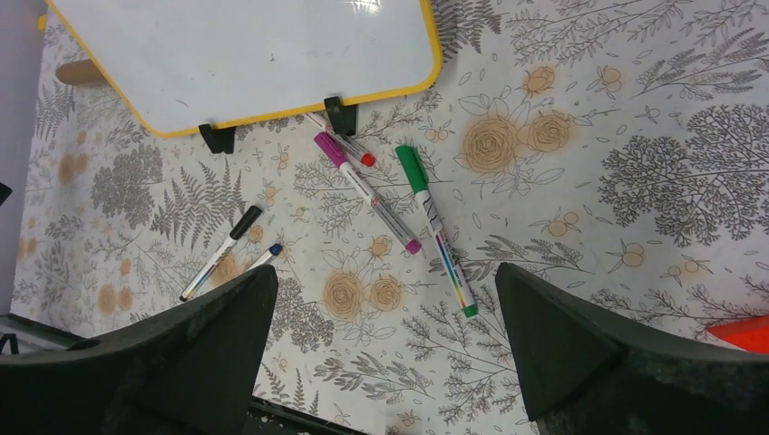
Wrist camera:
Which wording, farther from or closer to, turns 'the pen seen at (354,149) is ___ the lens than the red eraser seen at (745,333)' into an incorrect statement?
closer to
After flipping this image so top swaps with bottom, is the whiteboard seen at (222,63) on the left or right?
left
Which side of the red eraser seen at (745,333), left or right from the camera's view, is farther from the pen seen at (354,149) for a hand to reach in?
right
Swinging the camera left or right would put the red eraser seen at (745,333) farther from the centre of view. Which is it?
left
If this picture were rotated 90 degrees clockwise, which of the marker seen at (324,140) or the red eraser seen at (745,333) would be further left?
the red eraser
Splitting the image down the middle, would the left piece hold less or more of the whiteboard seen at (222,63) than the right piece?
more
